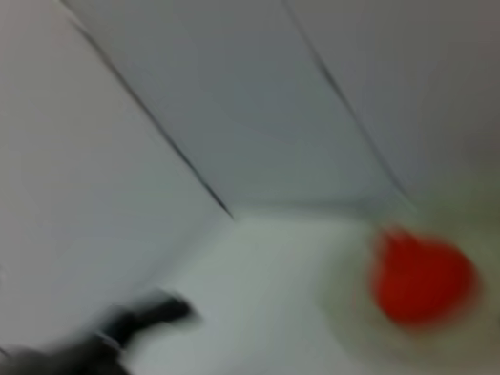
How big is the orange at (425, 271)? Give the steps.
Actual span ≈ 7.5 cm
Edge pixels: (412, 326), (434, 238)
Span in the image = √((434 − 412)² + (326 − 238)²) = 91 px
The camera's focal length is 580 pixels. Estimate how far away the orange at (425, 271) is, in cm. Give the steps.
Depth = focal length × actual span ÷ span in the image = 580 × 7.5 ÷ 91 = 47.8 cm
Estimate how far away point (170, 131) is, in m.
0.915
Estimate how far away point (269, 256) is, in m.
0.736
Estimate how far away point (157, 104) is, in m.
0.879
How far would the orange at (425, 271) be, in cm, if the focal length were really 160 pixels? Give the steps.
Depth = focal length × actual span ÷ span in the image = 160 × 7.5 ÷ 91 = 13.2 cm
